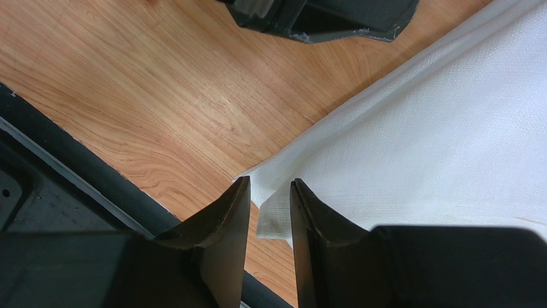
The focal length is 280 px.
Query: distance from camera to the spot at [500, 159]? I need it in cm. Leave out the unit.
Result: 16.3
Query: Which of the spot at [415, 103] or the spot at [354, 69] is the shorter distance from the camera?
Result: spot at [415, 103]
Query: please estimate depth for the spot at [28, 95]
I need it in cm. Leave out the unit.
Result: 19.8
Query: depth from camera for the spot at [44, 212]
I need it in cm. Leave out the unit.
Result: 21.5
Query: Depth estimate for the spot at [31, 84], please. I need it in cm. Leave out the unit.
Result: 19.6
